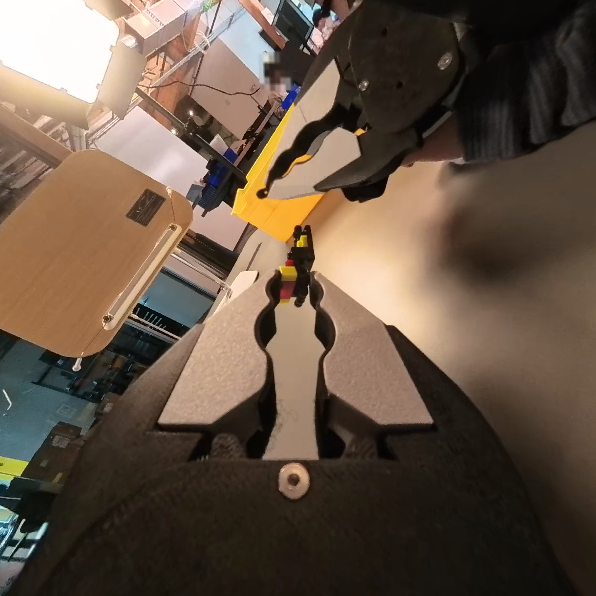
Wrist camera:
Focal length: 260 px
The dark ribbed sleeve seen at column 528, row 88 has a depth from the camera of 0.14 m.
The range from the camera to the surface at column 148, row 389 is 0.07 m.
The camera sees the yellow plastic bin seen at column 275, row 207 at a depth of 0.43 m.
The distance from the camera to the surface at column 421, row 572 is 0.04 m.
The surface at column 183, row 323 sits 4.80 m from the camera.
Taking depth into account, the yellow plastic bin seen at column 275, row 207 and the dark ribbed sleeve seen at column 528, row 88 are 0.33 m apart.
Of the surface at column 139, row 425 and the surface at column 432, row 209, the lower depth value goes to the surface at column 139, row 425.
